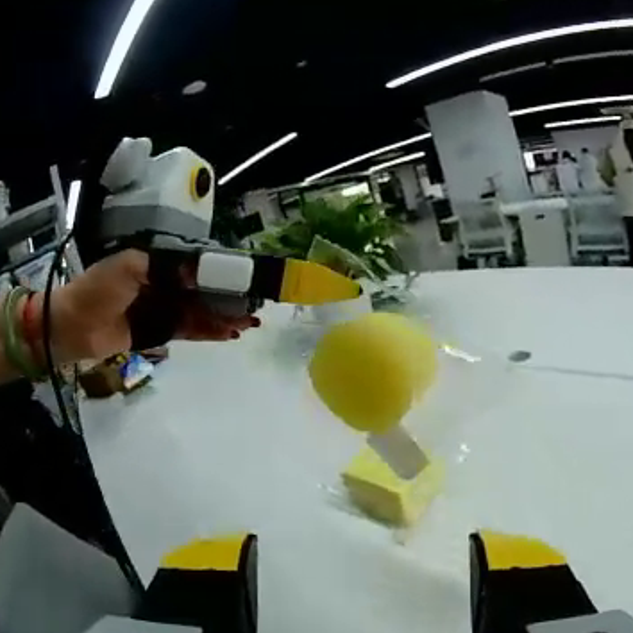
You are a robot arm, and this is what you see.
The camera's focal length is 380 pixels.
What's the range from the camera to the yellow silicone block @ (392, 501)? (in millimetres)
approximately 337 mm
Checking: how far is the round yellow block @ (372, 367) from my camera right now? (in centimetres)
approximately 22.8 cm
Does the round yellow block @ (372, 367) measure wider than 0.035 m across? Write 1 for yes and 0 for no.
1
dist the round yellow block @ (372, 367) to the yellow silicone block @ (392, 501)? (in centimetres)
approximately 16.6 cm
